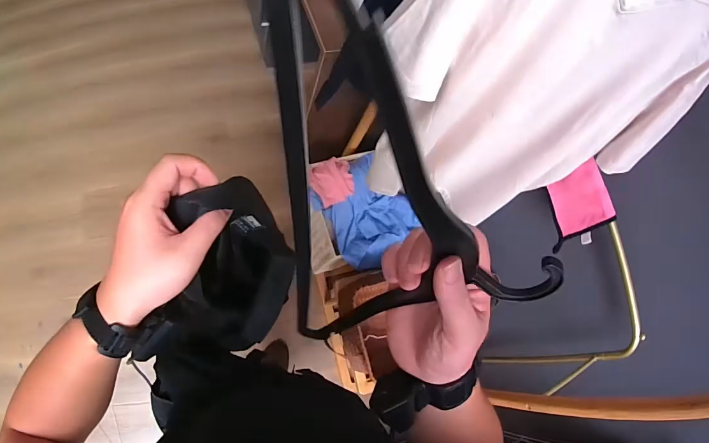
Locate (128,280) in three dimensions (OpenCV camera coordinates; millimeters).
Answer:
(-165, 49, 255)

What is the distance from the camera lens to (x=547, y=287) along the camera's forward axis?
0.839 feet

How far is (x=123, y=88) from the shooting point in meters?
1.158

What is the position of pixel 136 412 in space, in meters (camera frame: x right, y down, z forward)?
(-0.695, 0.689, 1.077)

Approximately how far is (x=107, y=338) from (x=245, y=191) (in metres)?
0.168

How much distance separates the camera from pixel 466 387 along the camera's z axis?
0.308 m

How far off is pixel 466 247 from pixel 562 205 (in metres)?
0.615

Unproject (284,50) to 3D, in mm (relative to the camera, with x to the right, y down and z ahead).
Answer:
(-218, -562, 1184)

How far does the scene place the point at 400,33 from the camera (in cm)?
42.4

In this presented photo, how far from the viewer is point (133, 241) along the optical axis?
0.256 meters

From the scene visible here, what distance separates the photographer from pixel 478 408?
1.090ft

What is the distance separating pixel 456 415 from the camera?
1.060 feet

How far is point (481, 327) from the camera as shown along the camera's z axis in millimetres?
272

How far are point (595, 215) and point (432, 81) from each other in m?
0.445

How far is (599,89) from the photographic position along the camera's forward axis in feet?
1.493

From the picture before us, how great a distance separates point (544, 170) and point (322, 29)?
58.6 cm
